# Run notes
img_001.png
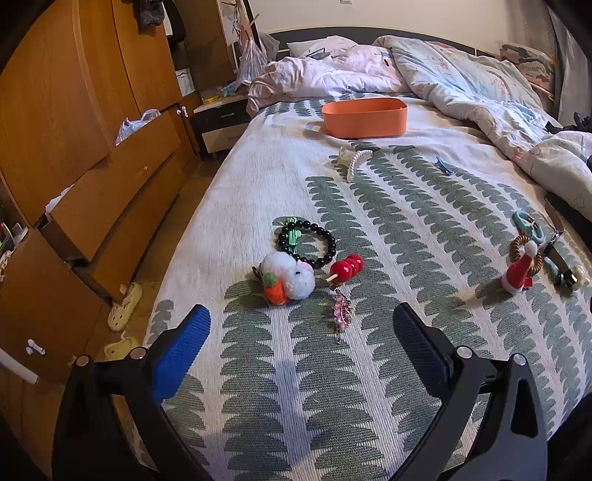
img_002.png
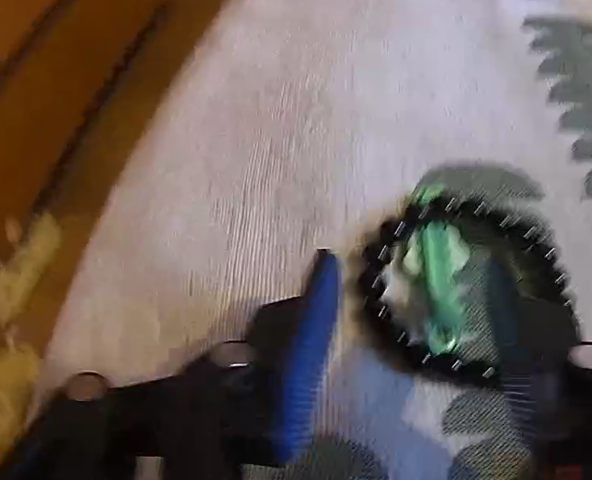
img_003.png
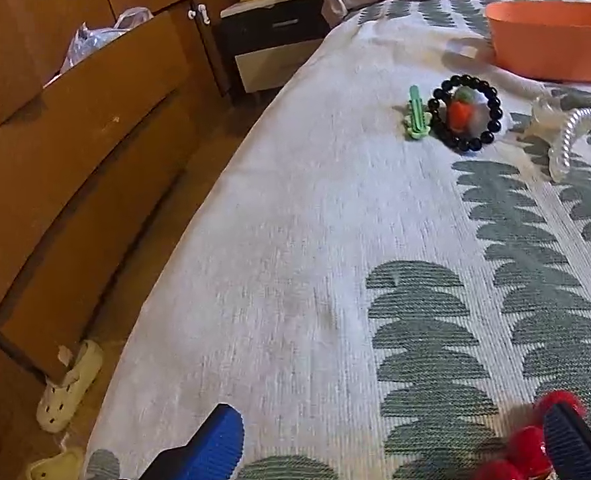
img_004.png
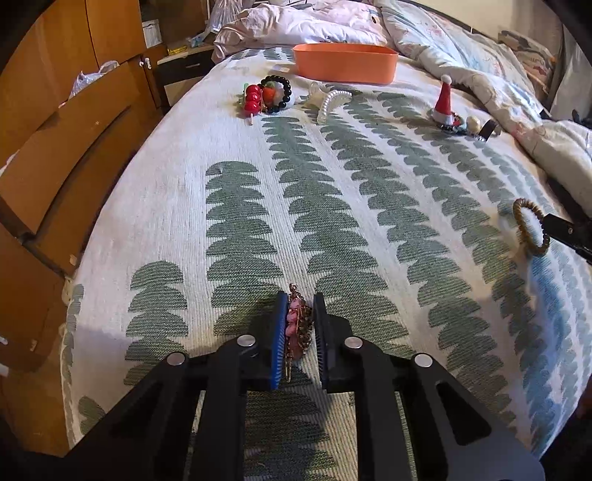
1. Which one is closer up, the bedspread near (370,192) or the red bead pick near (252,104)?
The bedspread.
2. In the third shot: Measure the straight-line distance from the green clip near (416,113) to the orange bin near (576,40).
188 mm.
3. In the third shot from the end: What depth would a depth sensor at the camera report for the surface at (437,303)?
148 mm.
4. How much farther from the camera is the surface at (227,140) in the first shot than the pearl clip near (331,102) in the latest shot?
1197 mm.
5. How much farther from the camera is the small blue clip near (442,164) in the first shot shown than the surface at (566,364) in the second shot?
252 mm.
